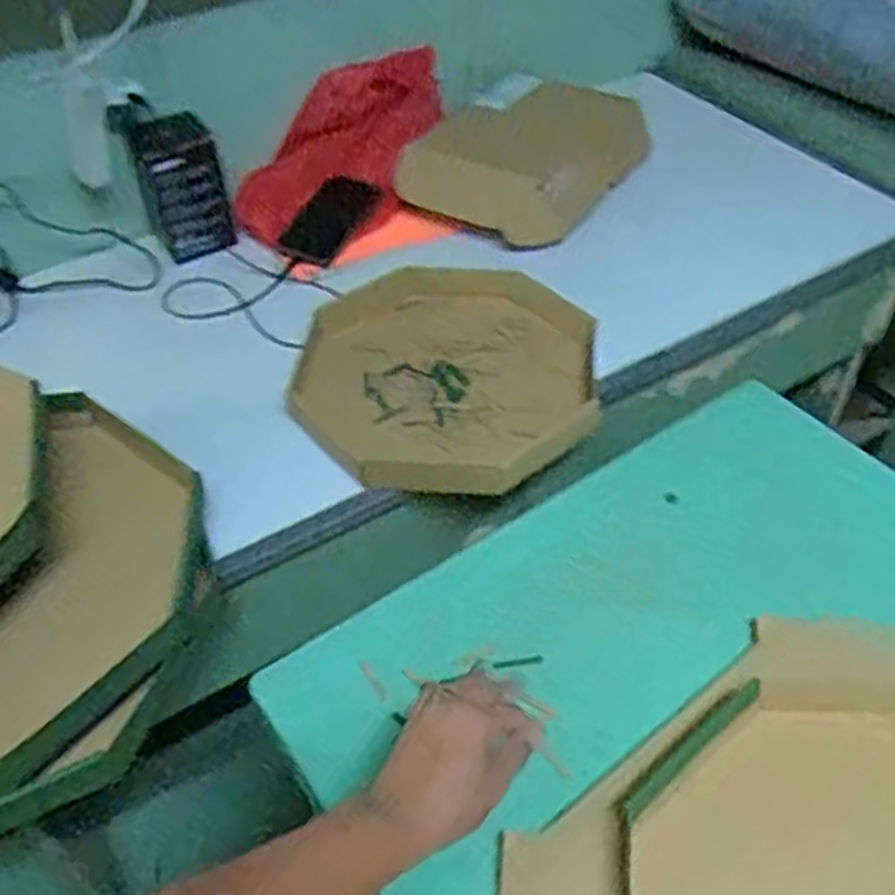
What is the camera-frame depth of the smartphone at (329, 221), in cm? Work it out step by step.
Edges: (362, 181), (295, 260)
Actual size across the view ≈ 12.9 cm
Apparent size = √((362 - 295)² + (260 - 181)²) = 104 px
Focal length ≈ 910 px
Distance from the camera = focal length · actual size / apparent size = 910 · 12.9 / 104 = 112.9 cm
